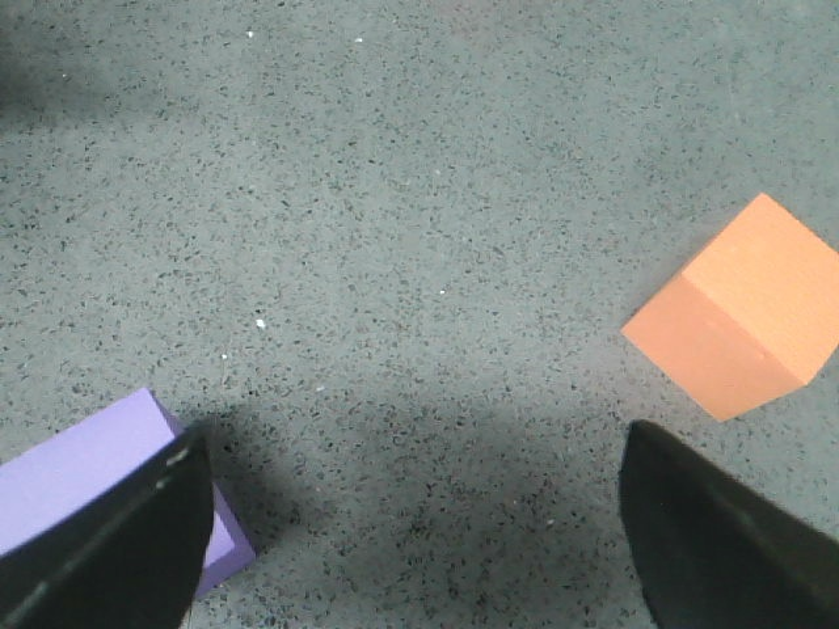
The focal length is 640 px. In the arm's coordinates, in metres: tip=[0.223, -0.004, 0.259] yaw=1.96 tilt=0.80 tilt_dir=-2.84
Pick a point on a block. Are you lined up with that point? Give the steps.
Block: at (57, 477)
Going straight down, the gripper lands at: (397, 546)
Gap right in the image ≈ -0.104 m
Gap up in the image ≈ 0.016 m
Image right, in the arm's axes = (cos(yaw), sin(yaw)) = (cos(1.96), sin(1.96)) = (-0.379, 0.925)
Image up, in the arm's axes = (-sin(yaw), cos(yaw)) = (-0.925, -0.379)
Move = gap right × image right + gap up × image up = -0.104 × (-0.379, 0.925) + 0.016 × (-0.925, -0.379) = (0.025, -0.102) m
New position = tip + move = (0.223, -0.004) + (0.025, -0.102) = (0.248, -0.106) m
Distance to move = √(0.025² + (-0.102)²) = 0.105 m
Lined up (within 0.02 m)? 0.105 ≥ 0.02, so no
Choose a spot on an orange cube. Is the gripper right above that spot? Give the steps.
Orange cube: at (741, 328)
Going straight down, the gripper lands at: (397, 546)
Gap right in the image ≈ 0.128 m
Gap up in the image ≈ 0.073 m
Image right, in the arm's axes = (cos(yaw), sin(yaw)) = (cos(1.96), sin(1.96)) = (-0.379, 0.925)
Image up, in the arm's axes = (-sin(yaw), cos(yaw)) = (-0.925, -0.379)
Move = gap right × image right + gap up × image up = 0.128 × (-0.379, 0.925) + 0.073 × (-0.925, -0.379) = (-0.116, 0.091) m
New position = tip + move = (0.223, -0.004) + (-0.116, 0.091) = (0.107, 0.087) m
Distance to move = √((-0.116)² + 0.091²) = 0.147 m
Lined up (within 0.02 m)? 0.147 ≥ 0.02, so no
